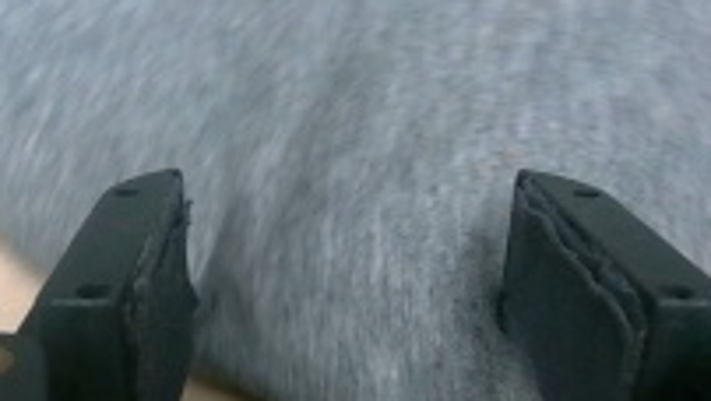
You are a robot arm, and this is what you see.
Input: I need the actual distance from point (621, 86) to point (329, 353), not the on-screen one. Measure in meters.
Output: 0.061 meters
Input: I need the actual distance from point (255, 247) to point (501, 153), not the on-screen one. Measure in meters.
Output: 0.039 meters
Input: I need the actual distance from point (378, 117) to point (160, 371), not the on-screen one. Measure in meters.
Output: 0.051 meters
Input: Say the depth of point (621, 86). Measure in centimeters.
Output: 12.1 centimeters
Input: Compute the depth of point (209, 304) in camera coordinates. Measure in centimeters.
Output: 10.0 centimeters
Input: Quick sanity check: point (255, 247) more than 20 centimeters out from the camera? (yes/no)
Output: no
